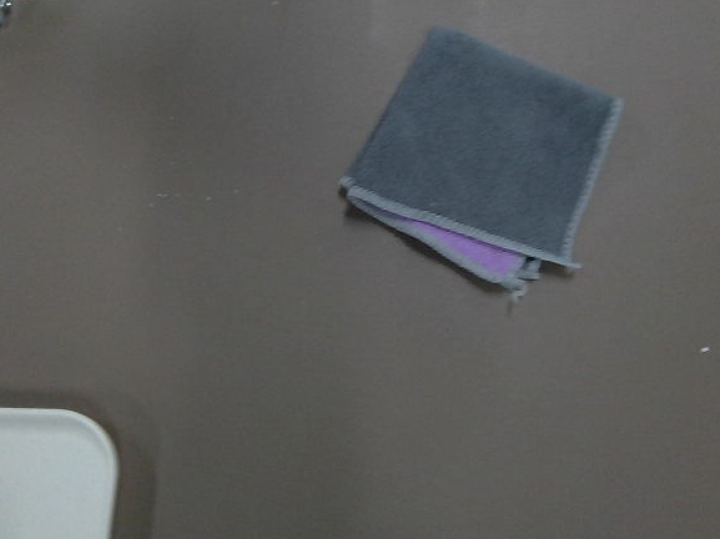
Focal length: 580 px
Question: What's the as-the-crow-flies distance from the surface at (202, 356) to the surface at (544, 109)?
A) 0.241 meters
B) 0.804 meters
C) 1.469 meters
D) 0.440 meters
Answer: A

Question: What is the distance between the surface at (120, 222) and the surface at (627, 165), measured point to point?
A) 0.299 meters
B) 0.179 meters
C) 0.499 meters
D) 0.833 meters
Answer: A

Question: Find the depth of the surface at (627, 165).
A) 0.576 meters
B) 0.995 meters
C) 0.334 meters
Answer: C

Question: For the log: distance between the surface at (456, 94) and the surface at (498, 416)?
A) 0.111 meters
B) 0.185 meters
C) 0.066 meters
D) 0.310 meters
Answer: B

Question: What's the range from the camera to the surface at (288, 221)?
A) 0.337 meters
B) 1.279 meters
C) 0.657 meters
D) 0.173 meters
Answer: A

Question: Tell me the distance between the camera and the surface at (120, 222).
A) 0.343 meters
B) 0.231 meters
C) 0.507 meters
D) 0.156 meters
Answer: A

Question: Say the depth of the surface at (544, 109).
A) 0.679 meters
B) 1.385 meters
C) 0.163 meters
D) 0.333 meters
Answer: D

